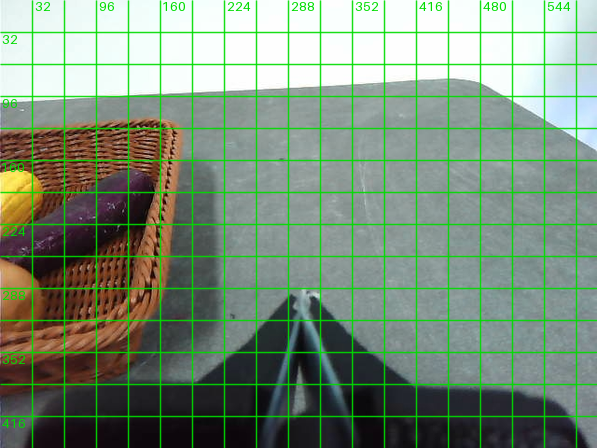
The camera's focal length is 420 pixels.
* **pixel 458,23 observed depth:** 0.697 m.
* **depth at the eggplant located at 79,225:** 0.300 m.
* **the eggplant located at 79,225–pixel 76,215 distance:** 0.009 m.
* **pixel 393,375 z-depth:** 0.083 m.
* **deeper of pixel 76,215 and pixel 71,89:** Pixel 71,89.
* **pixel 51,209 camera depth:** 0.377 m.
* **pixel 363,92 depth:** 0.701 m.
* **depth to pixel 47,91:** 0.658 m.
